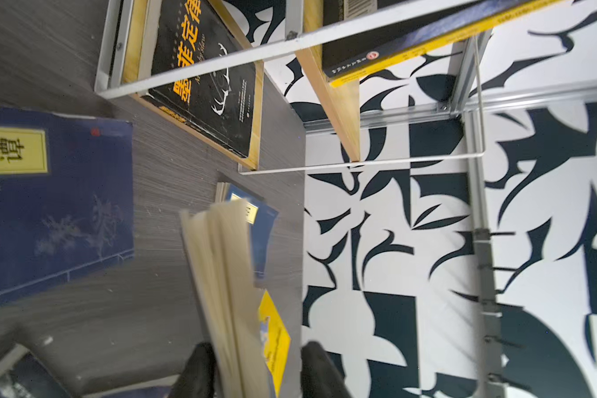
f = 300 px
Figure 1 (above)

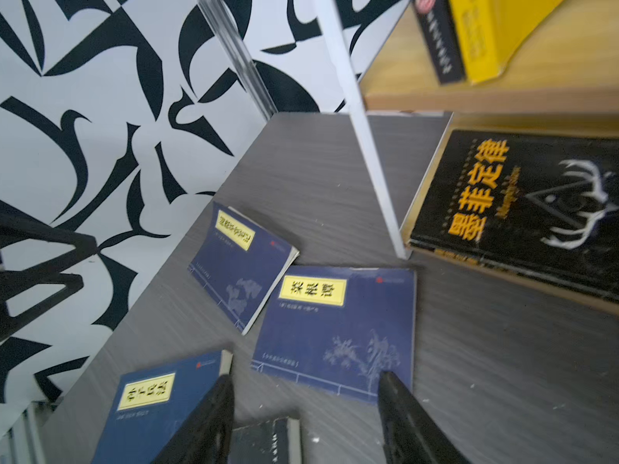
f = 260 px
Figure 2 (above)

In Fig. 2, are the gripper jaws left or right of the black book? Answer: left
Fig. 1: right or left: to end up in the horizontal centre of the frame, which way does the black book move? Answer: right
